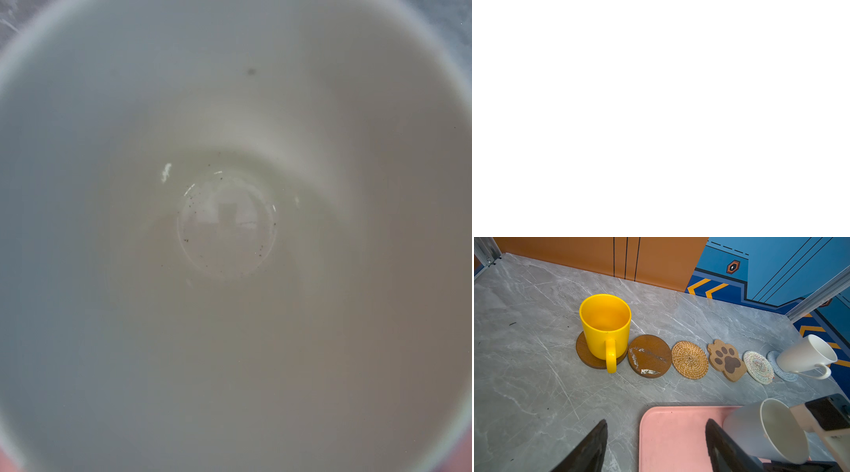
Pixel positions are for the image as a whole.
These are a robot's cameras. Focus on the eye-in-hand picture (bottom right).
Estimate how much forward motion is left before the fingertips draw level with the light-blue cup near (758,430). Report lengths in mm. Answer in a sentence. The along-axis distance from the fingertips to the light-blue cup near (758,430) works out to 65 millimetres.
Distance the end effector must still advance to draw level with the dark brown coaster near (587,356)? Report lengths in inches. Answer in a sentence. The approach depth from the fingertips to the dark brown coaster near (587,356) is about 7.2 inches.
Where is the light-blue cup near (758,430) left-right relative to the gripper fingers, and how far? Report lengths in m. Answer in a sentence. Centering the tool tip on the light-blue cup near (758,430) calls for a sideways translation of 0.154 metres right.
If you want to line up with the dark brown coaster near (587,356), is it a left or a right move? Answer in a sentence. Relative to my fingers, the dark brown coaster near (587,356) is on my left.
